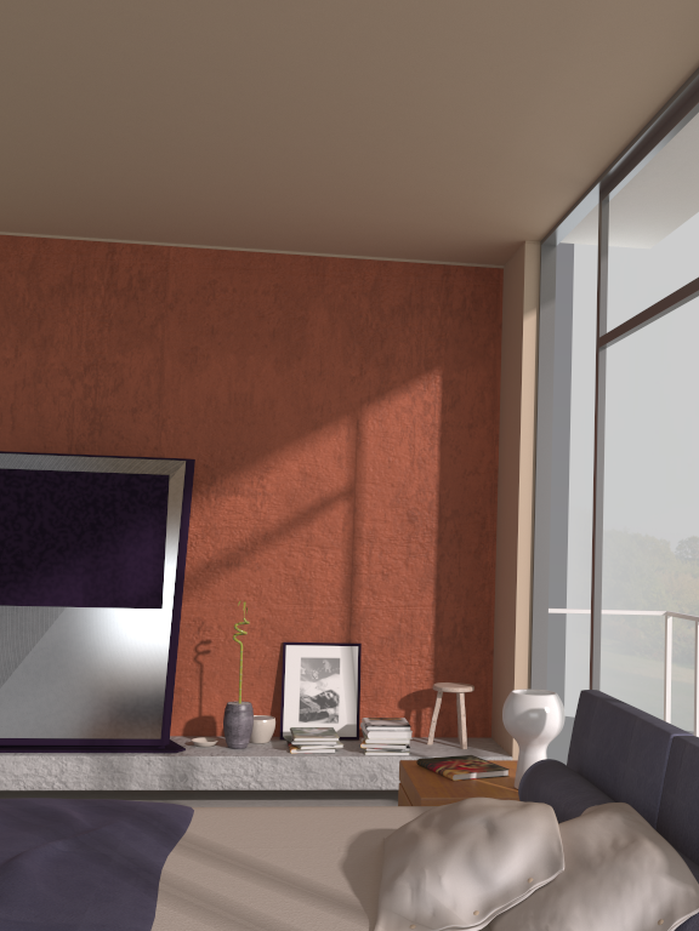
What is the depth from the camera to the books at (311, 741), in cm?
597.4
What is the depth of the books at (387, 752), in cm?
600.5
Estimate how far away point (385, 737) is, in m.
5.997
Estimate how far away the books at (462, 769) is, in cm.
411.4
